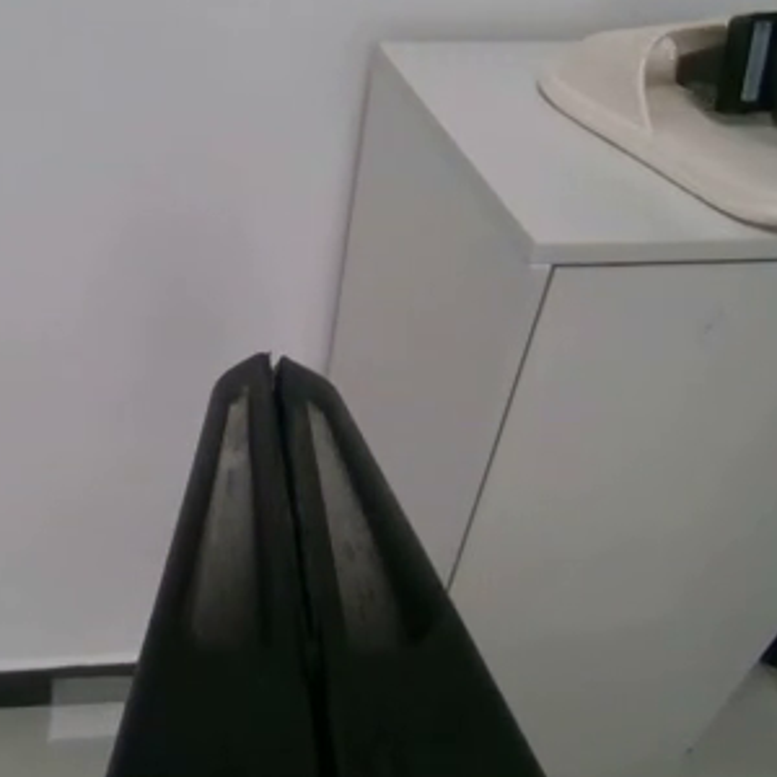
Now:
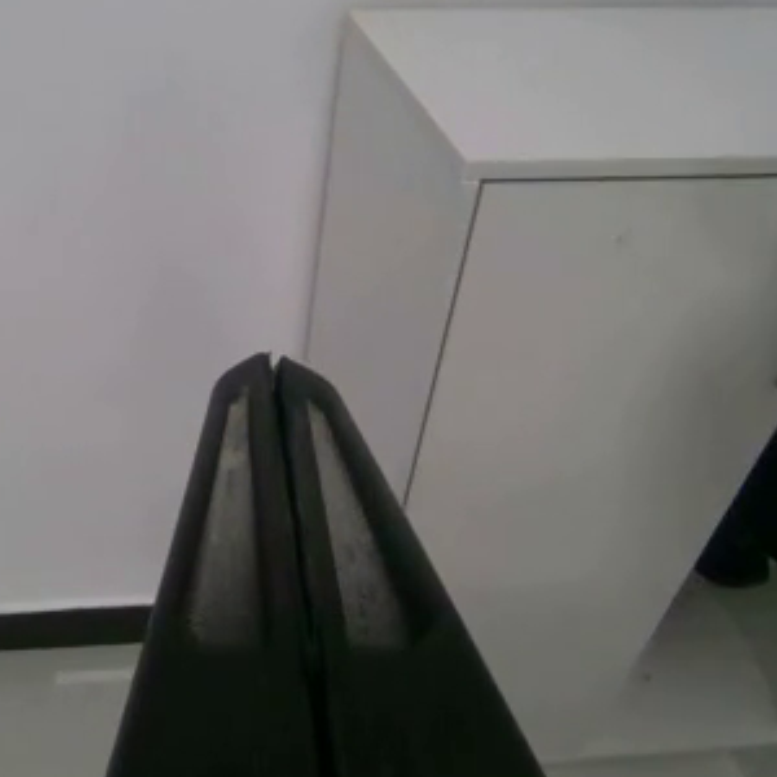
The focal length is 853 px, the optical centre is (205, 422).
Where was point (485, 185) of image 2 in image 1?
[557, 269]
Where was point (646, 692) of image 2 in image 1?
[687, 770]
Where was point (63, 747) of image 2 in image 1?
out of view
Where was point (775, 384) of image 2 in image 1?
out of view
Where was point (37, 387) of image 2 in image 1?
[30, 443]
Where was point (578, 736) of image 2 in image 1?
out of view
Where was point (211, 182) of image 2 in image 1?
[221, 228]
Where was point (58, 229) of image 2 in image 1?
[52, 277]
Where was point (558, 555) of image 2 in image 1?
[610, 654]
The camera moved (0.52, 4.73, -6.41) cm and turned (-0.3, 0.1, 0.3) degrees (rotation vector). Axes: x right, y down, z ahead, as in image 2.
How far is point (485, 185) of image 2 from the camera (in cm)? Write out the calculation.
Match in image 1: (557, 269)
Lens distortion: small
With the camera's turn undone = (557, 269) rotated by (0.3, -0.1, -0.3) degrees = (555, 263)
Parallax in y = 263 − 185 = 78 px
Pixels from centre = 263 − 422 = -159 px
Depth = (focal length × move down − pixels from centre × move ahead) ÷ parallax = (853 × 4.73 − (-159) × (-6.41)) ÷ 78 = (4034.69 − 1019.19) ÷ 78 = 3015.5 ÷ 78 = 38.7 cm
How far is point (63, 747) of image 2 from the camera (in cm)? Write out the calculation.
Match in image 1: out of view, so can't triangulate
Depth ≈ 94.2 cm
